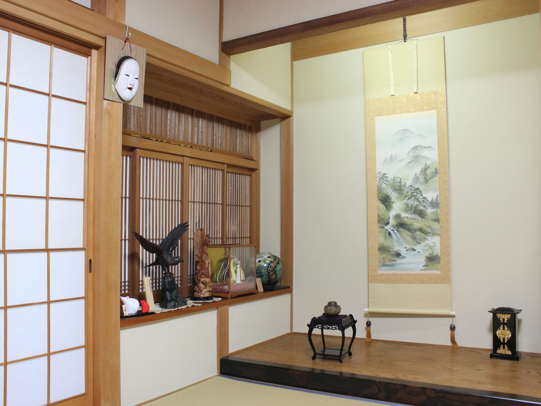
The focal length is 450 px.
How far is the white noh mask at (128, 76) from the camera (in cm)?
312.7
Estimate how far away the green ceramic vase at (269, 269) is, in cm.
491.4
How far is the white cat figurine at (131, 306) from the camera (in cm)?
329.3
